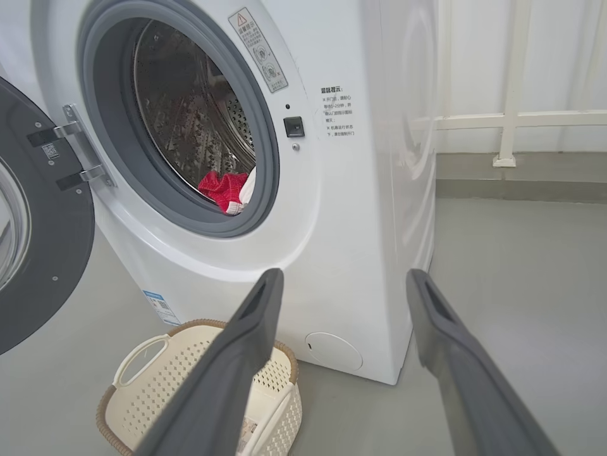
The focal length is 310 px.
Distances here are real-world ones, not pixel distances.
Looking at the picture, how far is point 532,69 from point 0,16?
1.306 metres

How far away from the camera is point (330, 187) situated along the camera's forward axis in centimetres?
35.7

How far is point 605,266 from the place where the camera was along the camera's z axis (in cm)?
66.0

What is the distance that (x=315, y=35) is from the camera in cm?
28.6

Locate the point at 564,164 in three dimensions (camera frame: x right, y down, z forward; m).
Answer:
(0.899, -0.222, 0.987)

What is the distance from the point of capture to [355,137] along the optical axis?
31.5 centimetres

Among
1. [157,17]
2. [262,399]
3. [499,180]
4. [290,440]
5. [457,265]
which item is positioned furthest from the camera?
[499,180]

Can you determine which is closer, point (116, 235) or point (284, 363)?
point (284, 363)

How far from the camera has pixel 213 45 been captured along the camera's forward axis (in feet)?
1.165

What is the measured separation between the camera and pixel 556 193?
0.923 meters

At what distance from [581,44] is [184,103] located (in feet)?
3.788

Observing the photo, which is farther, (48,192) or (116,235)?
(116,235)

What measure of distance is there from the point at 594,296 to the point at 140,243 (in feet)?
3.156

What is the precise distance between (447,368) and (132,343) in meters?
0.913

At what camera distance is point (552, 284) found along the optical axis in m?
0.655

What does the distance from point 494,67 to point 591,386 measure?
1025 mm

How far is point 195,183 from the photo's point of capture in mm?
634

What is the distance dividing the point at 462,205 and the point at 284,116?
90.1 centimetres

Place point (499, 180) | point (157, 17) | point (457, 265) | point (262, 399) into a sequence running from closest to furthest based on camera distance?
point (157, 17)
point (262, 399)
point (457, 265)
point (499, 180)

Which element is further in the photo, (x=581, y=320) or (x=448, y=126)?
(x=448, y=126)

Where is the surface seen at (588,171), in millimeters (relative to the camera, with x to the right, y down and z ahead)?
(929, -191, 920)

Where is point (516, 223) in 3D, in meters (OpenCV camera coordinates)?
(0.653, -0.015, 0.886)

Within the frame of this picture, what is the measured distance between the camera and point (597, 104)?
917 millimetres
